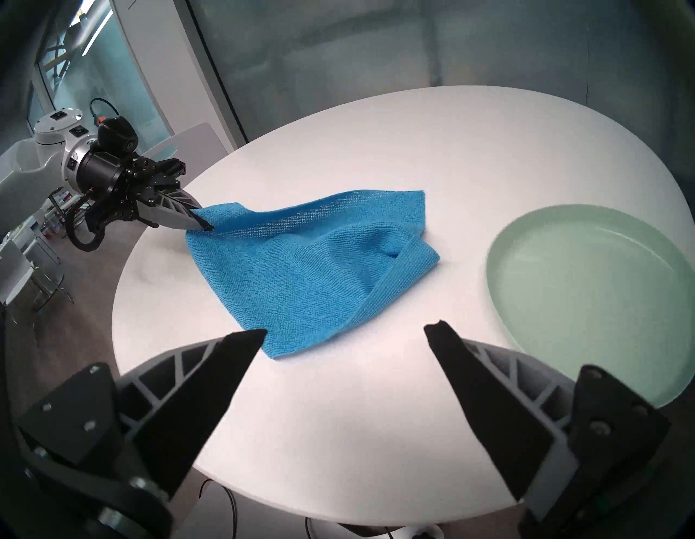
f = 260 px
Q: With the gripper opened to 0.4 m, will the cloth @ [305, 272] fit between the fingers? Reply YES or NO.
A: YES
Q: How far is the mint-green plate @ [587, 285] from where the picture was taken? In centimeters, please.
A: 17.5
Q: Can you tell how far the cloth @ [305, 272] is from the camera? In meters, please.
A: 0.260
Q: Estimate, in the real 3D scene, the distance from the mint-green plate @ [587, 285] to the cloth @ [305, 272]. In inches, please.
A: 9.5
